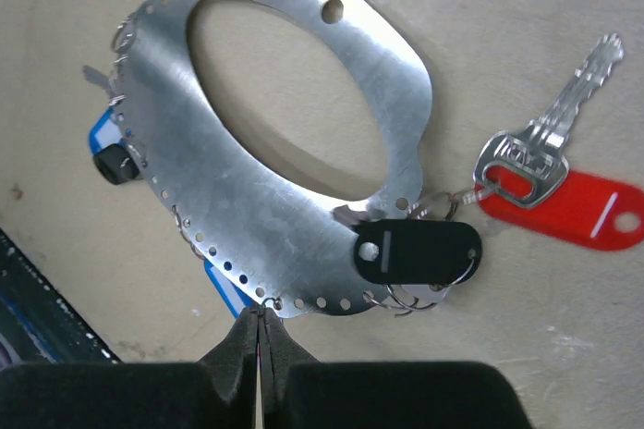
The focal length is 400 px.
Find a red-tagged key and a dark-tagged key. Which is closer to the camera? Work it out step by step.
Red-tagged key: at (592, 214), depth ≈ 12.5 cm
Dark-tagged key: at (410, 251), depth ≈ 14.7 cm
Compare the depths: 12.5 < 14.7
Closer: red-tagged key
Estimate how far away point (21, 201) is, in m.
0.318
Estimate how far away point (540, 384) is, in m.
0.147
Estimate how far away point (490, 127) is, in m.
0.134
